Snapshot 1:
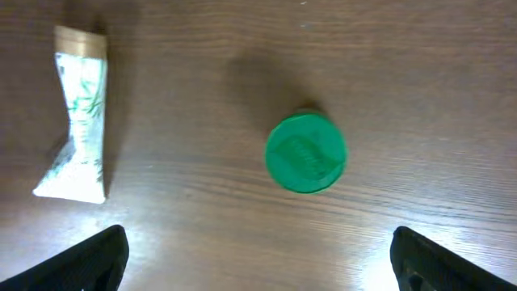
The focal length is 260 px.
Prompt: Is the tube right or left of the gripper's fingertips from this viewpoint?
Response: left

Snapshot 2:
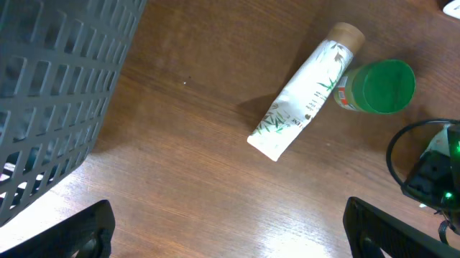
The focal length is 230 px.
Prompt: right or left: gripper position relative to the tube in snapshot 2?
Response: left

